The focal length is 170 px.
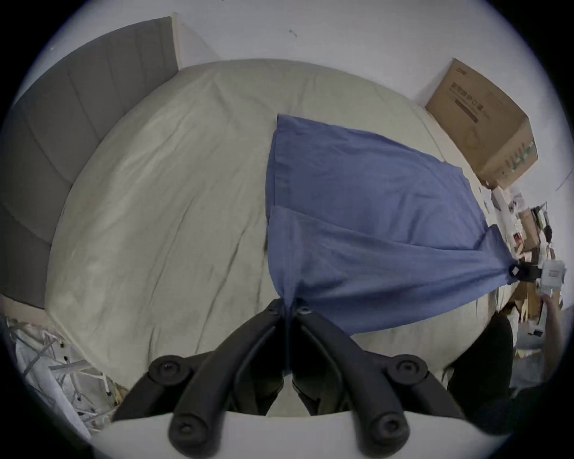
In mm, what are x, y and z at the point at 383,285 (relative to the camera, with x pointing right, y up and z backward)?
(113, -65, -173)

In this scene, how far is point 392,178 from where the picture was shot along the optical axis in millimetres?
264

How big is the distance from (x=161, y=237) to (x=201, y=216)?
0.061 m

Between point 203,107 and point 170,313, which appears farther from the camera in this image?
point 203,107

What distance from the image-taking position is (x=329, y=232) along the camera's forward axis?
197 mm

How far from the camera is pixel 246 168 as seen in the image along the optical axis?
23.1cm

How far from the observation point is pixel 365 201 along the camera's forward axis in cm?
23.2

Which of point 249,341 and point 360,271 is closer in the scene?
point 249,341

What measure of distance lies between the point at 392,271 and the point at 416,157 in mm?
320

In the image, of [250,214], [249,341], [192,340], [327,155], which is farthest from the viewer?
[327,155]

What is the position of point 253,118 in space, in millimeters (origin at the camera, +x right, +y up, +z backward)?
(-67, 219, -284)

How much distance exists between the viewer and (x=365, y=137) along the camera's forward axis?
0.302m

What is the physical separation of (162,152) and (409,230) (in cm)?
43.5

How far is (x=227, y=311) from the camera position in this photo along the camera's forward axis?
0.515ft

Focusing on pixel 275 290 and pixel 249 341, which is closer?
pixel 249 341

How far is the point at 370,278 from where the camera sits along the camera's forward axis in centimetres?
17.7

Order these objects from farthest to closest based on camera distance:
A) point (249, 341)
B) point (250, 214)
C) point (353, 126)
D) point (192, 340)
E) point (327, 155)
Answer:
1. point (353, 126)
2. point (327, 155)
3. point (250, 214)
4. point (192, 340)
5. point (249, 341)

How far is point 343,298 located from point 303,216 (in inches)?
4.14

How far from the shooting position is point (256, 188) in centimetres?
21.8

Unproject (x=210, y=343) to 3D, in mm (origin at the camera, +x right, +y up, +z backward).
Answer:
(-81, -118, -141)

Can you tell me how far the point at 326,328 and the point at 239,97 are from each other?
0.468 metres

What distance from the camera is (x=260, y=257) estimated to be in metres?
0.184

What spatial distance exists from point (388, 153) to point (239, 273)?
0.354 m
